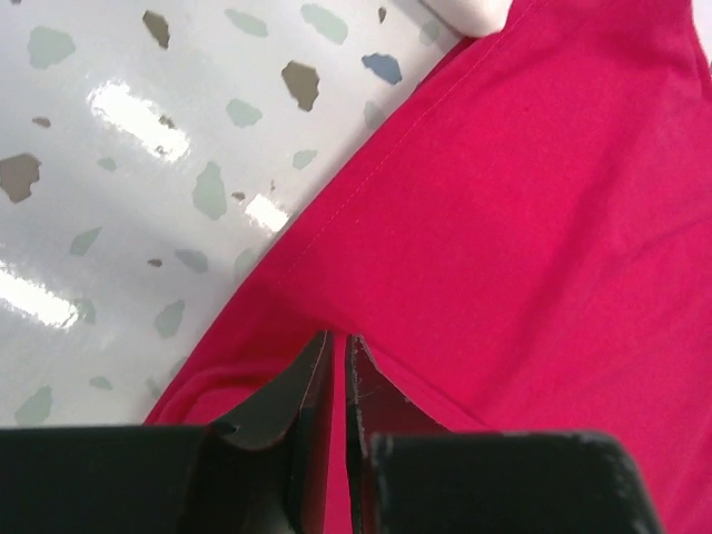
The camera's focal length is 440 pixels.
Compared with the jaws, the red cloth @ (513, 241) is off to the right.
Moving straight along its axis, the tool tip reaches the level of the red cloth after 8 cm.
